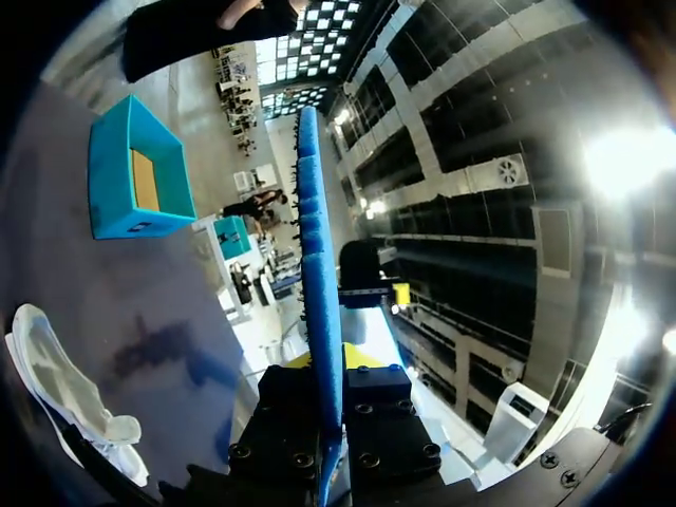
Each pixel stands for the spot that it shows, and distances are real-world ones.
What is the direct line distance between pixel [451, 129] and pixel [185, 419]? 6.3 metres.
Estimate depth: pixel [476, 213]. 4.7 metres.
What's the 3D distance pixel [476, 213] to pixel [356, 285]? 5.7 metres.
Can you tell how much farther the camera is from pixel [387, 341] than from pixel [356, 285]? 1.7 metres.
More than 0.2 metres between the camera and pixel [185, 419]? Yes.
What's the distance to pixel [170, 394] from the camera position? 0.3 metres.
